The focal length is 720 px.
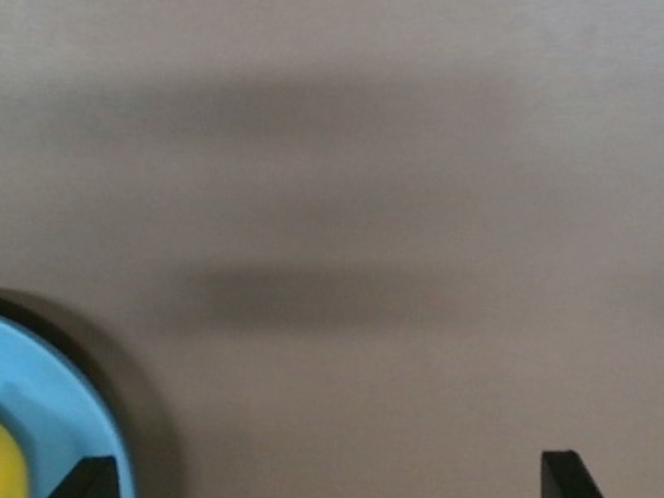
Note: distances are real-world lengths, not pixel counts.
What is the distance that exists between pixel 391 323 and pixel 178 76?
15.3 centimetres

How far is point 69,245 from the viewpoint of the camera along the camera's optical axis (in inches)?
14.41

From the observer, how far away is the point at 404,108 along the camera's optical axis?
31.7 cm

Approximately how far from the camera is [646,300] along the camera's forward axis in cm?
32.0

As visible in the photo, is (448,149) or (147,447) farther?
(147,447)

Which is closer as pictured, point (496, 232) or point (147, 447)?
point (496, 232)

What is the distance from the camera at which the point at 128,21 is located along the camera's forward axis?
0.329 meters

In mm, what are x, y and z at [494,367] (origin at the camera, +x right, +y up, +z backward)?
(78, -56, -343)

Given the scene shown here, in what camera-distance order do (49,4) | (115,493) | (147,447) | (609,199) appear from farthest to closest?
(147,447)
(49,4)
(609,199)
(115,493)

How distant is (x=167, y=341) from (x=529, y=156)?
201 mm

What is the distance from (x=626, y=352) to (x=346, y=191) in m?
0.150

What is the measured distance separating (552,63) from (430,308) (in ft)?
0.410

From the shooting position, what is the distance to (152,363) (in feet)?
1.234

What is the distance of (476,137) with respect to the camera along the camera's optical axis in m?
0.315

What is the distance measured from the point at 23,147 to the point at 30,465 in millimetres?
170

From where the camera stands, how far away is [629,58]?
11.56 inches

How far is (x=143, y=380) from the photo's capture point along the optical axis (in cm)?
38.0

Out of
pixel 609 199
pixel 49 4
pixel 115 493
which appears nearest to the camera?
pixel 115 493

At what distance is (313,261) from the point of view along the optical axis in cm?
34.5

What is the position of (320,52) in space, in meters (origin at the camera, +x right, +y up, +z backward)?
(-0.005, 0.088, -0.317)

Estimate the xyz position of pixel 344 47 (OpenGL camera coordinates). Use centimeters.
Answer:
(0.6, 9.0, -31.4)

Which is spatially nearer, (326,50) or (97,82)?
(326,50)

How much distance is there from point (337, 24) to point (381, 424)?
194 mm
